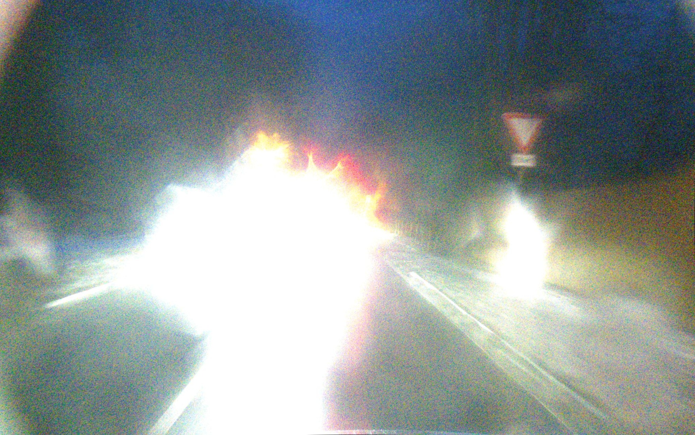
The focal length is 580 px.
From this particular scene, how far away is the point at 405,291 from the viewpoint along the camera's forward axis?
11.4 m

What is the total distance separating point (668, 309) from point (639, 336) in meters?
1.97

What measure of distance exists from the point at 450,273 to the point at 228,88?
94.5 ft

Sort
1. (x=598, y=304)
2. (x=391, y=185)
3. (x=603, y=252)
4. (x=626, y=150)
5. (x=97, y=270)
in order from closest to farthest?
(x=598, y=304) < (x=603, y=252) < (x=97, y=270) < (x=626, y=150) < (x=391, y=185)

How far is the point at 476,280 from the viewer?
12.7 meters

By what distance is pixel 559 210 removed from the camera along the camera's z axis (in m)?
12.5

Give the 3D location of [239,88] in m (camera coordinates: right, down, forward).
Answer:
(-7.66, -8.04, 39.52)

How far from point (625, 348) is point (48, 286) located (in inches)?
380

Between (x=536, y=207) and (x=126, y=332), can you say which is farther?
(x=536, y=207)

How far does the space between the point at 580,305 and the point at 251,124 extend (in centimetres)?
3646

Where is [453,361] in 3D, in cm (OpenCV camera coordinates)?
(107, 150, 622)

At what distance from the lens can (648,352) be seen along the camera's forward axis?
6.27m

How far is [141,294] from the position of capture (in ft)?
35.7

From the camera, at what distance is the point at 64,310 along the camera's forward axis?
9.34 metres

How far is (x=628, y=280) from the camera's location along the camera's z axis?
31.1 feet

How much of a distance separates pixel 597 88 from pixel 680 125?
13.3ft

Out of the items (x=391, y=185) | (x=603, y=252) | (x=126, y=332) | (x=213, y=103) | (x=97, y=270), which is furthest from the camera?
(x=391, y=185)

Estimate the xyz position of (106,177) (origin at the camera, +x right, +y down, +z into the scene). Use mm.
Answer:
(-12826, -1813, 30395)

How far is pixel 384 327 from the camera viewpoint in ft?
26.2

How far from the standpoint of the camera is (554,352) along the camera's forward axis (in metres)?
6.17

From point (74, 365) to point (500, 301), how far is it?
662 centimetres

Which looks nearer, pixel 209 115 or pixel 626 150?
pixel 626 150
